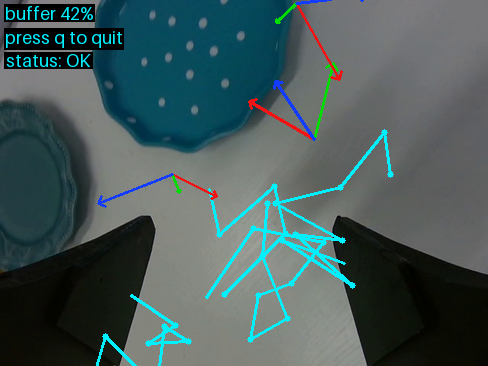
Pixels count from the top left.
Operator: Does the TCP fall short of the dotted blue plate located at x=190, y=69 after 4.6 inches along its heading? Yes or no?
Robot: yes
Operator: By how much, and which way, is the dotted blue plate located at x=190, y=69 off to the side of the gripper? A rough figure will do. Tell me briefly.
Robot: Roughly 2 inches to the left.
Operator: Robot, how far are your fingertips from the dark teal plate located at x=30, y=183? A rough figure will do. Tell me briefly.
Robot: About 12 inches.
